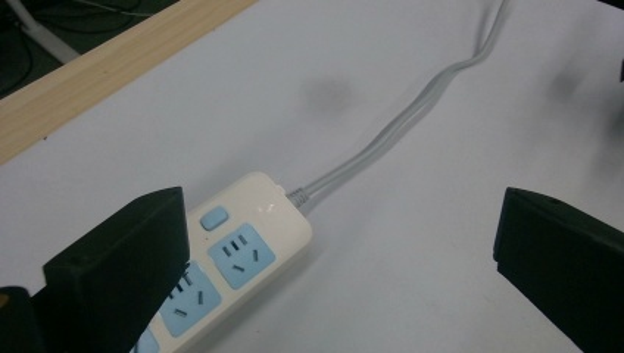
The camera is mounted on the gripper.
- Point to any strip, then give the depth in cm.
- 236,256, 21.0 cm
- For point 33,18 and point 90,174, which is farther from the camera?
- point 33,18
